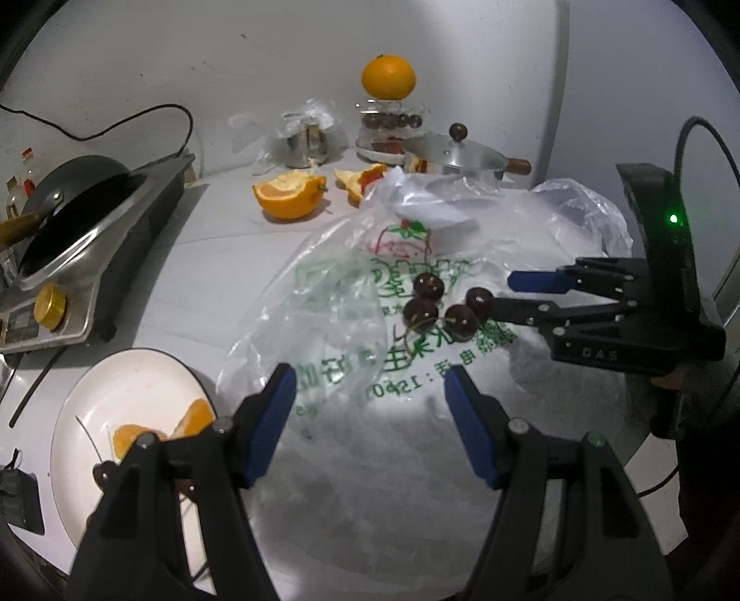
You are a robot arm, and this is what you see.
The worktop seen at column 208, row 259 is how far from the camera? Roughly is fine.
About 296 mm.

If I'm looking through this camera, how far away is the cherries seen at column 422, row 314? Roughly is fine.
About 214 mm.

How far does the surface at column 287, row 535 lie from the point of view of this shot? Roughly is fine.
About 115 mm.

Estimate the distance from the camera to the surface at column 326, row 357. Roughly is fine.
About 206 mm.

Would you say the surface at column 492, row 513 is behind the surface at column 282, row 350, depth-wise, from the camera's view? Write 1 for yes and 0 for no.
0

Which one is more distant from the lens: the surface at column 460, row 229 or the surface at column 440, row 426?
The surface at column 460, row 229.

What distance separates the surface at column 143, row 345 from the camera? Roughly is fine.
About 206 mm.

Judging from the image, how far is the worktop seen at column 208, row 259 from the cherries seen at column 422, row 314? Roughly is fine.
About 251 mm.

